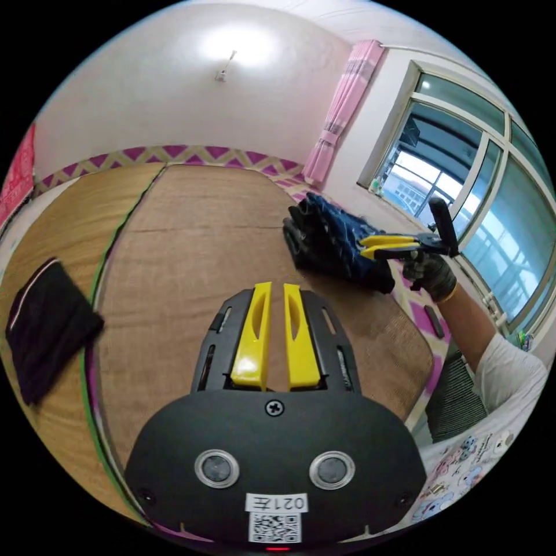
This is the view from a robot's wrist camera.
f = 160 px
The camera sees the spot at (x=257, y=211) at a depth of seven hundred twelve millimetres.
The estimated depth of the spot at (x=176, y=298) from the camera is three hundred thirteen millimetres.
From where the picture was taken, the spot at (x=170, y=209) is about five hundred twenty-four millimetres away.
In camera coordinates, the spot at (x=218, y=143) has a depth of one thousand seventy-nine millimetres.
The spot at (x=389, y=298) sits five hundred sixty-seven millimetres from the camera.
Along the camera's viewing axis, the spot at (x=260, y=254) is five hundred four millimetres out.
